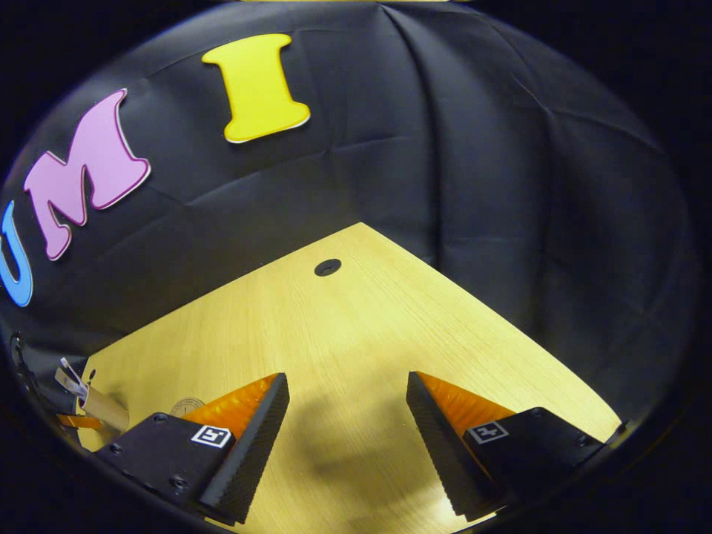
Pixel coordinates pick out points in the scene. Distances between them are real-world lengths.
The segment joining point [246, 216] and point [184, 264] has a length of 0.18 m.
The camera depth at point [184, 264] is 0.42 m.
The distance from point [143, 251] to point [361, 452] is 0.54 m.
